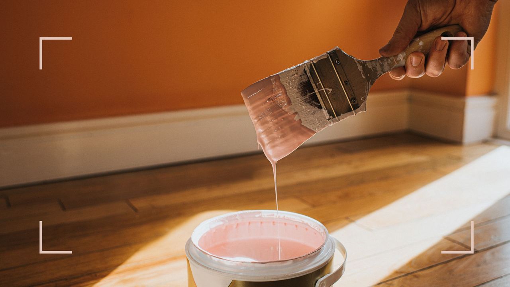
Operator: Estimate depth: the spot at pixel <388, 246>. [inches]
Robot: The depth is 37.5in.
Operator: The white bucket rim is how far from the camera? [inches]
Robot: Roughly 31.6in.
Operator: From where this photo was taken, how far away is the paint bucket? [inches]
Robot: I'd estimate 31.3in.
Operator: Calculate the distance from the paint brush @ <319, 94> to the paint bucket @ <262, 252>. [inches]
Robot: About 7.2in apart.
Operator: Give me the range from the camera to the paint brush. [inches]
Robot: Its depth is about 28.9in.
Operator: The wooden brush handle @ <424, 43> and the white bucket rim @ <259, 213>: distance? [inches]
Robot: Best guess: 10.0in.
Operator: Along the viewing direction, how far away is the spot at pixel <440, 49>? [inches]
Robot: Looks like 32.4in.
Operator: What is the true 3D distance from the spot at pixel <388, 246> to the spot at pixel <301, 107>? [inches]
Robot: Straight line: 11.8in.
